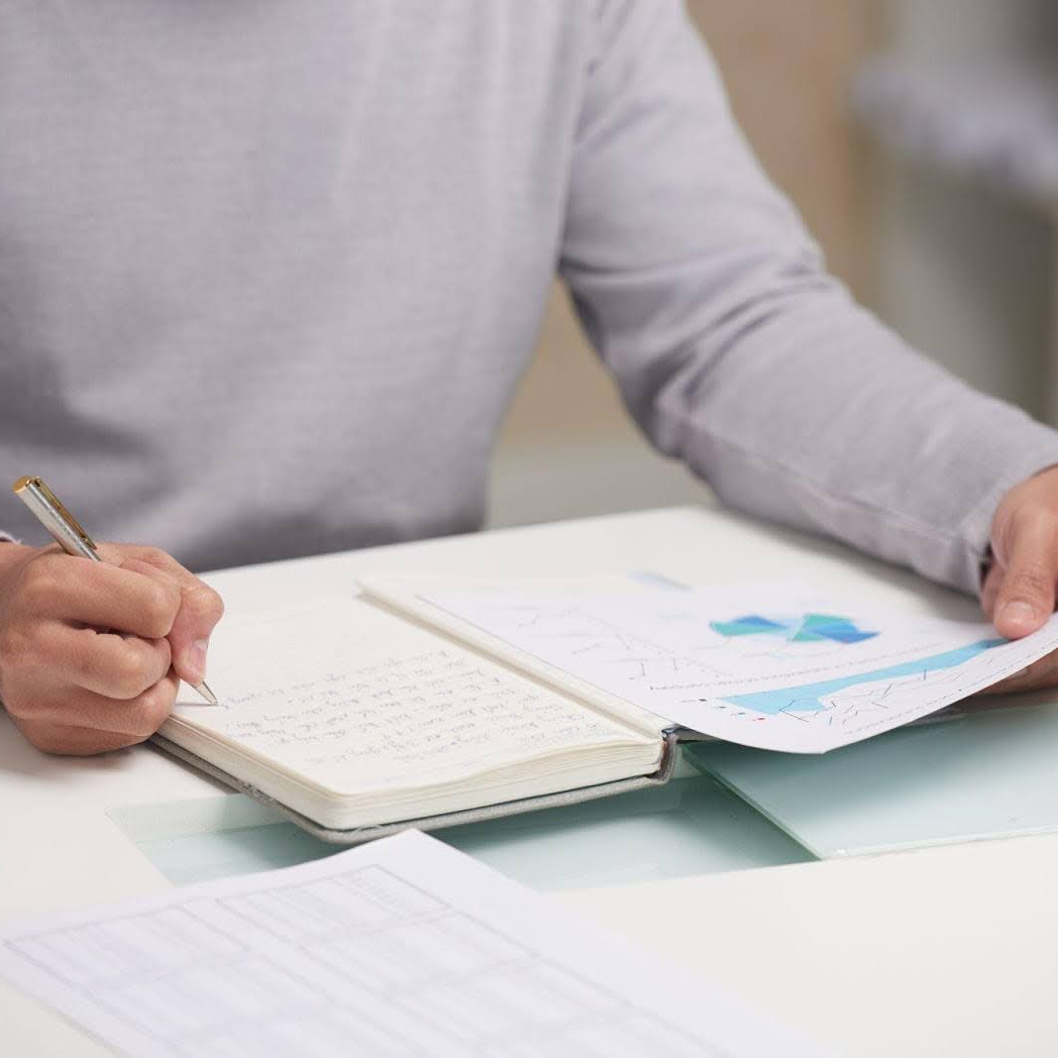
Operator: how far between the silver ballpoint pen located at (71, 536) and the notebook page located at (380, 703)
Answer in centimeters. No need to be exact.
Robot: 12cm
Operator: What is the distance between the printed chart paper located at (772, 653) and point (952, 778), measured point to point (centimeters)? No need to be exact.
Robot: 11cm
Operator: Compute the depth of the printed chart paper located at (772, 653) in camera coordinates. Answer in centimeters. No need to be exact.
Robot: 110cm
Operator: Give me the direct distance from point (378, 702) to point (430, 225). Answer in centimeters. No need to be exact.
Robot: 44cm
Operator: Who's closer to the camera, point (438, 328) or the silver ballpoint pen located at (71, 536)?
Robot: The silver ballpoint pen located at (71, 536)
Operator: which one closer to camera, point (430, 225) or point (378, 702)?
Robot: Point (378, 702)
